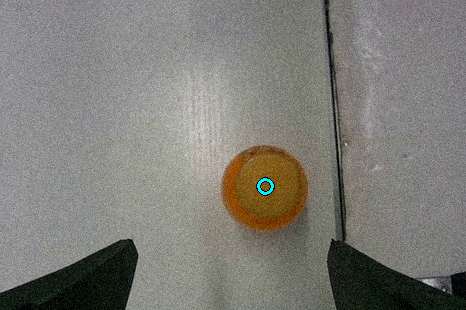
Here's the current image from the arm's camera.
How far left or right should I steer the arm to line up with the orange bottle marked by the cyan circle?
0.019 m to the right, roughly.
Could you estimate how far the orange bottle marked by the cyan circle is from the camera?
Close to 0.196 m.
